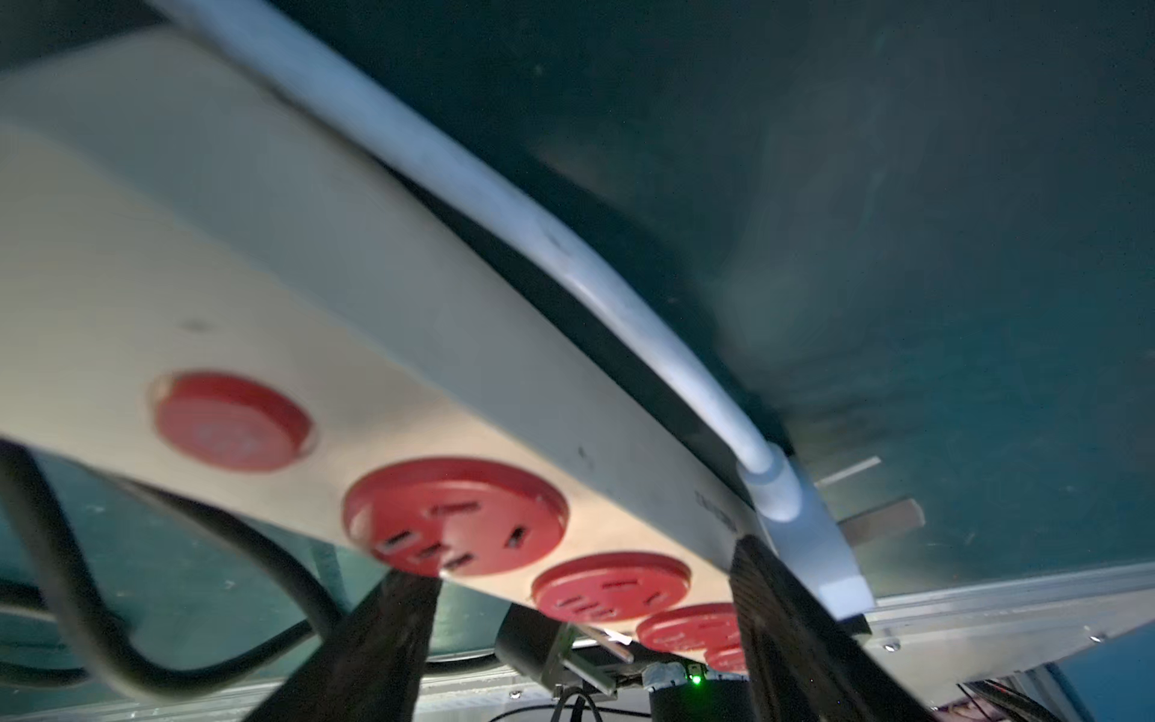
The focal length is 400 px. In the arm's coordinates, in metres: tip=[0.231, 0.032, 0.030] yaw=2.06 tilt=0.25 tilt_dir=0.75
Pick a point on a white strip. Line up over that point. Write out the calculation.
White strip: pixel (250, 31)
Spot straight below the gripper: (581, 569)
Error right in the picture ≈ -0.036 m
Error up in the picture ≈ 0.095 m
Picture right, in the arm's axes = (cos(yaw), sin(yaw)) = (cos(2.06), sin(2.06)) = (-0.470, 0.883)
Picture up, in the arm's axes = (-sin(yaw), cos(yaw)) = (-0.883, -0.470)
Move = error right · picture right + error up · picture up = -0.036 · (-0.470, 0.883) + 0.095 · (-0.883, -0.470) = (-0.067, -0.076) m
Goal = tip + move = (0.231, 0.032) + (-0.067, -0.076) = (0.164, -0.044) m
Distance to move = √((-0.067)² + (-0.076)²) = 0.101 m
Lined up already (within 0.02 m)? 0.101 ≥ 0.02, so no
